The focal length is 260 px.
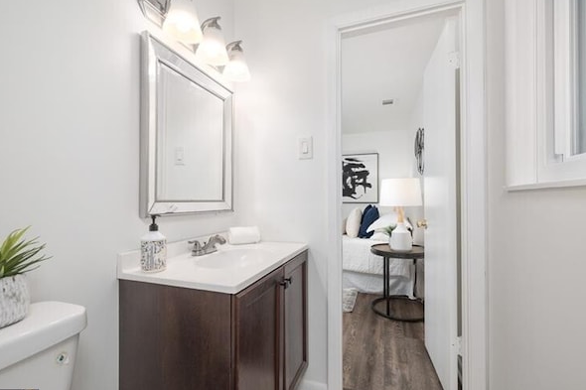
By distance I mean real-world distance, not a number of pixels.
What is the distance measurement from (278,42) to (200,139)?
2.61ft

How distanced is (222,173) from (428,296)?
1613 mm

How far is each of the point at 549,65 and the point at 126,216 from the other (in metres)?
1.62

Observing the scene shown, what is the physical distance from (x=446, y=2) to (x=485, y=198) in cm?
99

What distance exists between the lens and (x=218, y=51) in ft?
4.42

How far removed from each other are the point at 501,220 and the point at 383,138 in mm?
3576

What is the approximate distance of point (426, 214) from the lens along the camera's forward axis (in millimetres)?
1913

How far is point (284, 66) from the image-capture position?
63.7 inches

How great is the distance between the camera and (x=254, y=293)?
921mm

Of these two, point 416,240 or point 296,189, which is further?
point 416,240

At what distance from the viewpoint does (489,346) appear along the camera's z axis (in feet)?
4.06

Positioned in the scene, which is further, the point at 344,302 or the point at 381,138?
the point at 381,138

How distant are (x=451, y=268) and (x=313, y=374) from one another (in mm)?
973

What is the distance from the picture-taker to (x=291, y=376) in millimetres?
1264

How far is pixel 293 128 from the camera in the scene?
1.59m

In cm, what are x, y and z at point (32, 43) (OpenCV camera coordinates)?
(-74, -43, 76)

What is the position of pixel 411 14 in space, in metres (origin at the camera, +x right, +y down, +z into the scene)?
(0.62, -0.94, 1.39)

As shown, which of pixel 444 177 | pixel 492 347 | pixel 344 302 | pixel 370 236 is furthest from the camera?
pixel 370 236

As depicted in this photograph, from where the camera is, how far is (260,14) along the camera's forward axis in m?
1.69

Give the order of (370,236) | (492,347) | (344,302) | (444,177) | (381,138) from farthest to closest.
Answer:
(381,138)
(370,236)
(344,302)
(444,177)
(492,347)

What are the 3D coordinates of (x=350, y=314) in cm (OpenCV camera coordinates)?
(54, 113, 249)

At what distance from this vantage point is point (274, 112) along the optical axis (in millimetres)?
1631

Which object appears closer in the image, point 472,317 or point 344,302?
point 472,317
